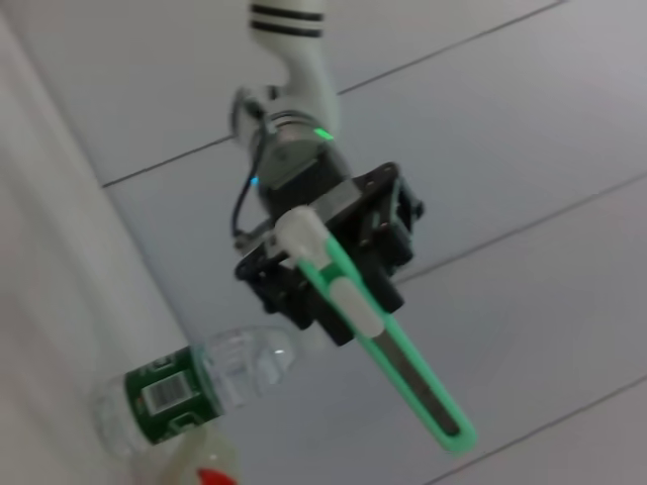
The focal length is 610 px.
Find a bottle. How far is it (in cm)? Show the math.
Pixel: (187, 388)
Edge pixels: (97, 428), (292, 340)
Size in the image = sqrt((292 - 97)^2 + (428 - 340)^2) = 214 px
Real size ≈ 15.2 cm
Depth = focal length * real size / size in the image = 610 * 15.2 / 214 = 43.3 cm
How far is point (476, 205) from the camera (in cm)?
103.8
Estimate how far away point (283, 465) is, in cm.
77.6
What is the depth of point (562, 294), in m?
0.899
